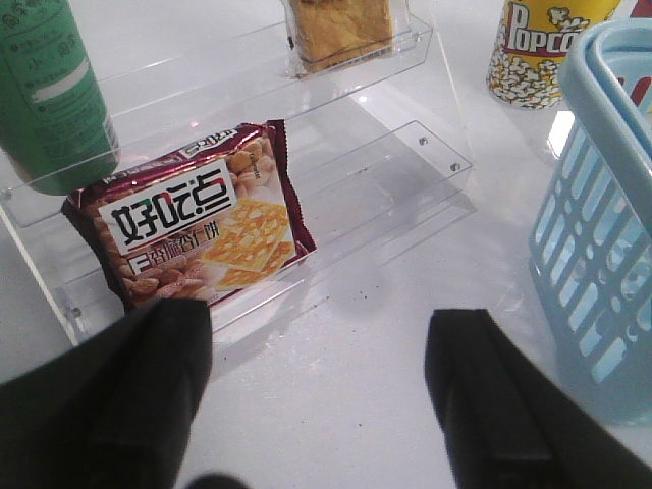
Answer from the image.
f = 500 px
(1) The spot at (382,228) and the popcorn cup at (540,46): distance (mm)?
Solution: Just about 251 mm.
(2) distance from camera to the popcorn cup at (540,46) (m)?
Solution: The popcorn cup at (540,46) sits about 0.504 m away.
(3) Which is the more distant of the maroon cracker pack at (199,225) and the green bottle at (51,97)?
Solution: The maroon cracker pack, I'd say.
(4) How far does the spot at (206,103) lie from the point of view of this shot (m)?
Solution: Approximately 0.555 m.
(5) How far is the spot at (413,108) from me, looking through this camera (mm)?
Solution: About 561 mm.
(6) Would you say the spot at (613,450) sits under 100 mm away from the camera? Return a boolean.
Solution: true
